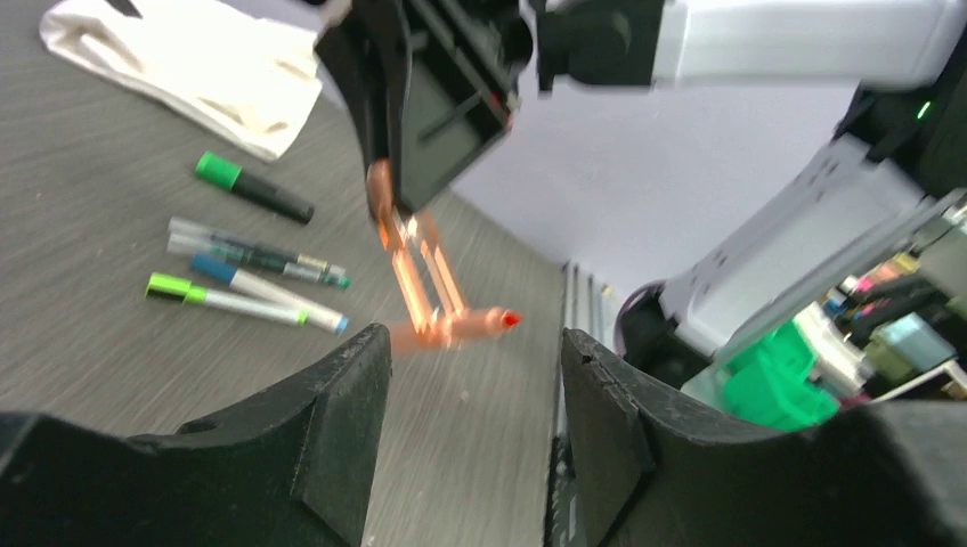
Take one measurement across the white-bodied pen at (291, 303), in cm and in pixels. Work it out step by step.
Real size: about 12.2 cm
Opposite edges: (193, 260), (345, 327)
Size in the image = sqrt((345 - 193)^2 + (327 - 260)^2) = 166 px
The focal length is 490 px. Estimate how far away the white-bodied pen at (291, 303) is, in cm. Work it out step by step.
Depth = focal length * real size / size in the image = 490 * 12.2 / 166 = 36.0 cm
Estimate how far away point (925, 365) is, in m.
3.349
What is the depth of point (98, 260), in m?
0.322
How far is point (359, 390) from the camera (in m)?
0.108
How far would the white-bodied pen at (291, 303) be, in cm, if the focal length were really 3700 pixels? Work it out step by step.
Depth = focal length * real size / size in the image = 3700 * 12.2 / 166 = 271.9 cm
